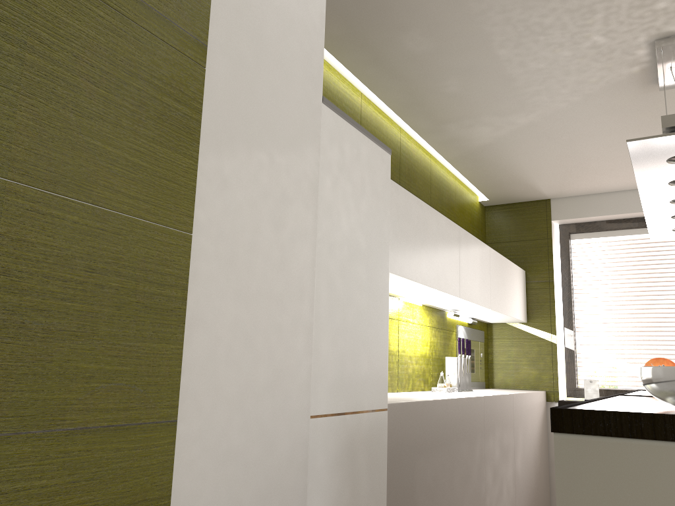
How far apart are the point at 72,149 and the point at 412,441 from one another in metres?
1.77

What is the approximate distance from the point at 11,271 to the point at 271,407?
79 cm

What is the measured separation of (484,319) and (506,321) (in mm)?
284

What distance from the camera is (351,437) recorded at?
1.91 meters

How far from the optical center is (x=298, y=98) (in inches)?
70.2

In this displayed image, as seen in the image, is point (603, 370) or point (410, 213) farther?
point (603, 370)

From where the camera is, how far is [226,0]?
4.97 feet

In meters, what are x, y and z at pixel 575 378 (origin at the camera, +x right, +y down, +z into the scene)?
(1.92, 1.01, 4.72)

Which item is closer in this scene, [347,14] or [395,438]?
[395,438]

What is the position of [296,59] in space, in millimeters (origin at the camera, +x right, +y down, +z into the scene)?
(-124, -593, 1792)

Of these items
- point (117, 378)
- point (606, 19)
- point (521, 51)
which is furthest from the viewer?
point (521, 51)

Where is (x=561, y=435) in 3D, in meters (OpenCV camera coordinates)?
(0.50, 0.41, 1.30)

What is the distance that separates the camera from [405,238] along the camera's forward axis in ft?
9.04

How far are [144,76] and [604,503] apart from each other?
1332 mm

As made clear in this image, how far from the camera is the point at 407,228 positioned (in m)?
2.79

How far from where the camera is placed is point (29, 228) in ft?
3.29

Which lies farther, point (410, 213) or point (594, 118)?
point (594, 118)

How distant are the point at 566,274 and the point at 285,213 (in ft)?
12.6

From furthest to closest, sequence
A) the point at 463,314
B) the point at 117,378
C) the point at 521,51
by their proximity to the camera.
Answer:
the point at 463,314, the point at 521,51, the point at 117,378

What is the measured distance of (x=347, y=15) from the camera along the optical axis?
246 cm

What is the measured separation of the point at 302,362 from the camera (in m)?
1.70

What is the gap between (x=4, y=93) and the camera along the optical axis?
3.22 feet

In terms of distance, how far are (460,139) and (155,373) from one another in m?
2.93
